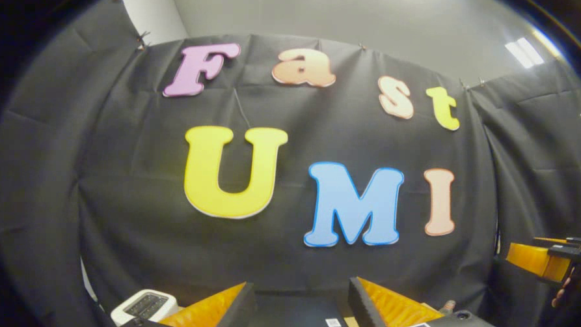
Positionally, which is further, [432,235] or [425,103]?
[425,103]

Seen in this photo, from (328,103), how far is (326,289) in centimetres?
76.5

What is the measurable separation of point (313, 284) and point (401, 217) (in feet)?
1.392

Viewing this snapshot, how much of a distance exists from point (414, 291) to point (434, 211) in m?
0.404

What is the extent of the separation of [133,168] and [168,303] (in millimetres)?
531

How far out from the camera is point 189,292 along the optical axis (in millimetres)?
538

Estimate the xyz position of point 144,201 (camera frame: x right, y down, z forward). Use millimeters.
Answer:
(-510, 130, 581)

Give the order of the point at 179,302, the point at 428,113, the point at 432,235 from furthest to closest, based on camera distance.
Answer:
the point at 428,113, the point at 432,235, the point at 179,302

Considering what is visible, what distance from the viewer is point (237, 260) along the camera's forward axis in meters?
0.586

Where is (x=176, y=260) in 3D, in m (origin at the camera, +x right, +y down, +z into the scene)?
(-0.394, 0.356, 0.556)

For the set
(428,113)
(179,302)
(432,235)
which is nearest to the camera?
(179,302)

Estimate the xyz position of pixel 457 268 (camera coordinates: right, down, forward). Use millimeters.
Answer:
(814, 536, 635)

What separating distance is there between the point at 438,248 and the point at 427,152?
0.473m

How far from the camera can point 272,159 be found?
26.39 inches

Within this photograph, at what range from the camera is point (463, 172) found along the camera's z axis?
2.482ft

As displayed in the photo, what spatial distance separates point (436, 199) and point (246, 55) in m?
1.053

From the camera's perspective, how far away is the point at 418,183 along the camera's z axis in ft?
2.342

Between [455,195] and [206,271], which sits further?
[455,195]

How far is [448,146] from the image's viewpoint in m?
0.779

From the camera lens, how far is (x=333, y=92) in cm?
75.3

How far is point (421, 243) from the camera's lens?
25.69 inches

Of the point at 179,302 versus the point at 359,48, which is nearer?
the point at 179,302

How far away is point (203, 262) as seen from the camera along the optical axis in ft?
1.865
